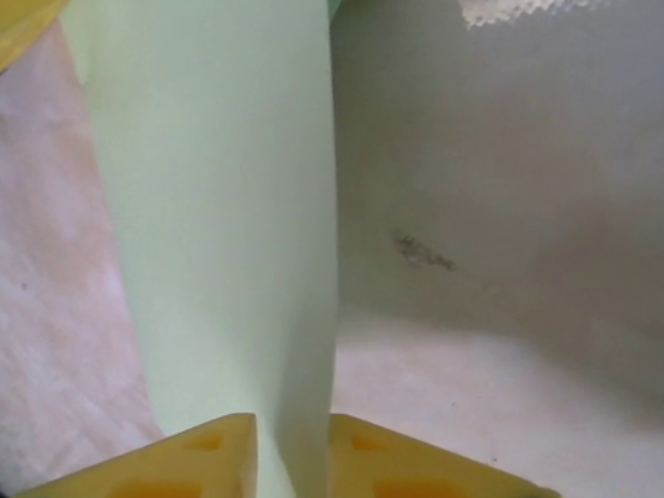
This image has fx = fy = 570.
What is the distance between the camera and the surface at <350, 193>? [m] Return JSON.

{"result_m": 0.107}

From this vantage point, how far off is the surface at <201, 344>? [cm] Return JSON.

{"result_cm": 15.7}

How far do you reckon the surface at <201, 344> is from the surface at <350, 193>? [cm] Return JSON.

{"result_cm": 7.3}

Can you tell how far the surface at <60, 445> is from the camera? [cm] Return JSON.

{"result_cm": 26.7}

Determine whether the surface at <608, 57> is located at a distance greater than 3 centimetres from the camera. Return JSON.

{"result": true}

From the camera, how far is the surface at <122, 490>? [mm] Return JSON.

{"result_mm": 69}

